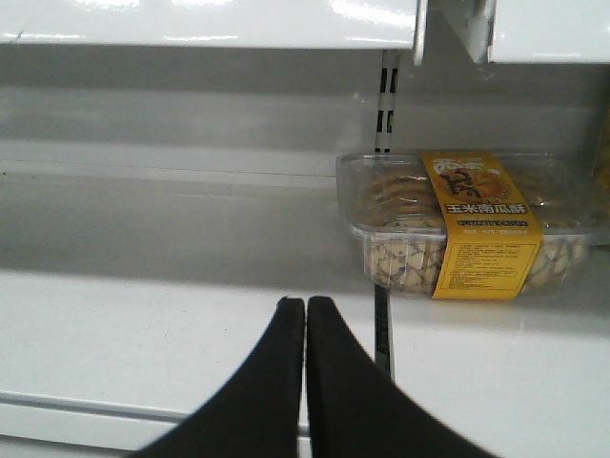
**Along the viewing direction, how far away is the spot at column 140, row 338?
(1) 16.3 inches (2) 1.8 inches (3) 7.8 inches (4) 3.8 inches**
1

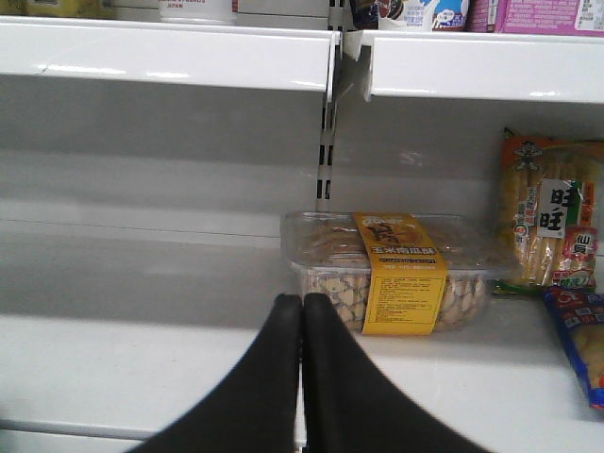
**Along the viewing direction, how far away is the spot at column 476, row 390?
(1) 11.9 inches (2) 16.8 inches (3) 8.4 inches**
2

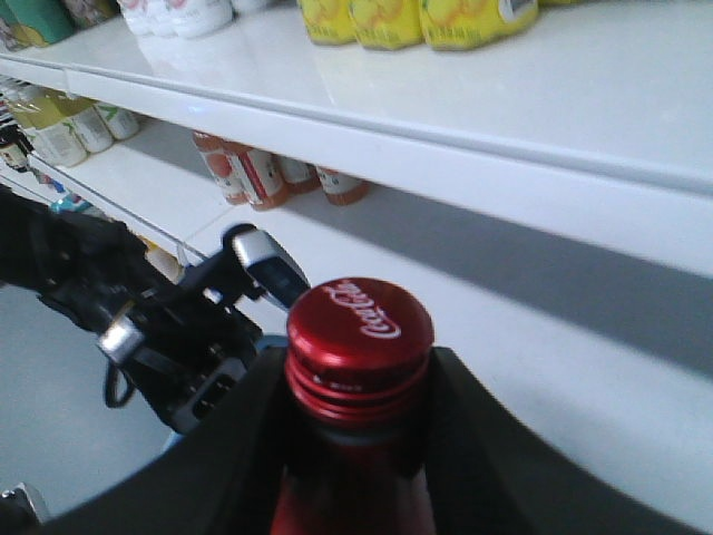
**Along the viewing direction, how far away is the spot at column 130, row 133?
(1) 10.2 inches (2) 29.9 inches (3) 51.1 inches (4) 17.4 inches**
3

